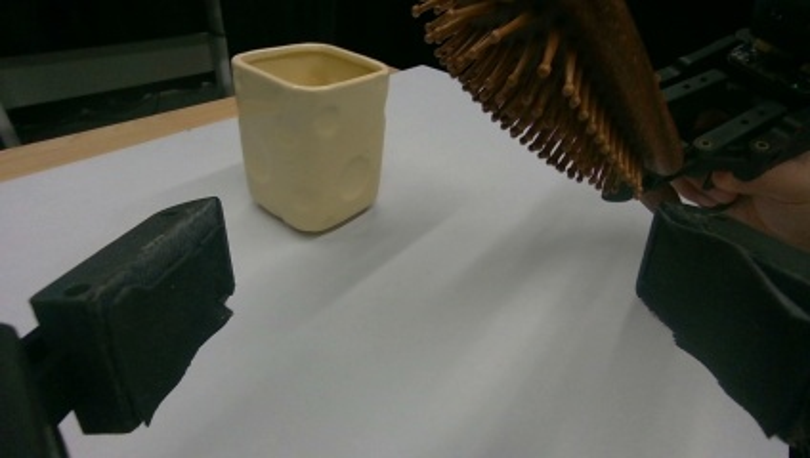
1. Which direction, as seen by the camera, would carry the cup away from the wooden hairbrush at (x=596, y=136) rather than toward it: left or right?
left
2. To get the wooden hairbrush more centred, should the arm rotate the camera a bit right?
yes
